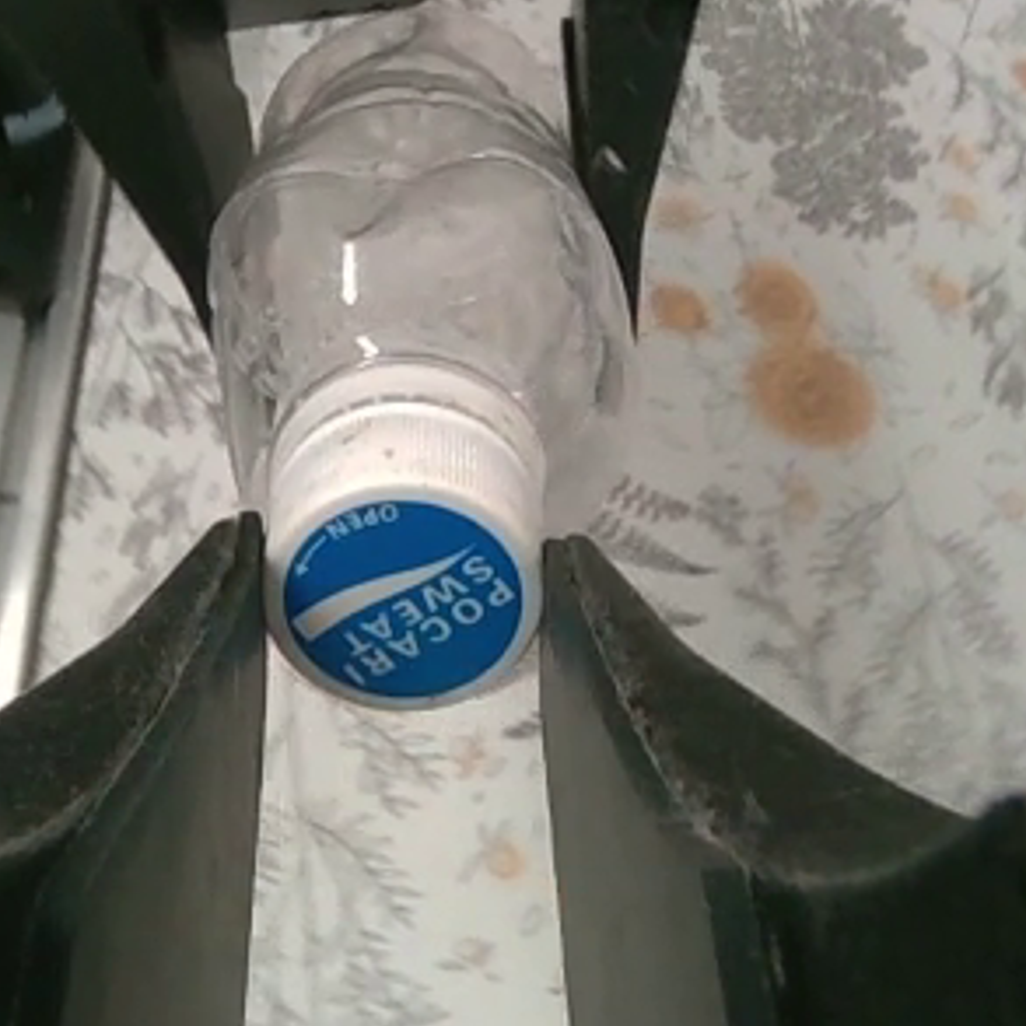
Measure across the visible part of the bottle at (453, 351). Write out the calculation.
True size ≈ 5.6 cm
Edge pixels: (227, 396), (625, 317)
Size in pixels = √((625 − 227)² + (396 − 317)²) = 406 px
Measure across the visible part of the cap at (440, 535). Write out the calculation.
True size ≈ 2.7 cm
Edge pixels: (267, 535), (541, 535)
Size in pixels = 541 − 267 = 274 px
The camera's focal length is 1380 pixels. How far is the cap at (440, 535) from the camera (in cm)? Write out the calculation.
Depth = focal length × true size / size in pixels = 1380 × 2.7 / 274 = 13.6 cm
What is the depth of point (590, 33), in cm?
19.6
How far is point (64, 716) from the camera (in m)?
0.091
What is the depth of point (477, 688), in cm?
9.8
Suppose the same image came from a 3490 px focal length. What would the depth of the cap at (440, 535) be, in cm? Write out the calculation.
Depth = focal length × true size / size in pixels = 3490 × 2.7 / 274 = 34.4 cm
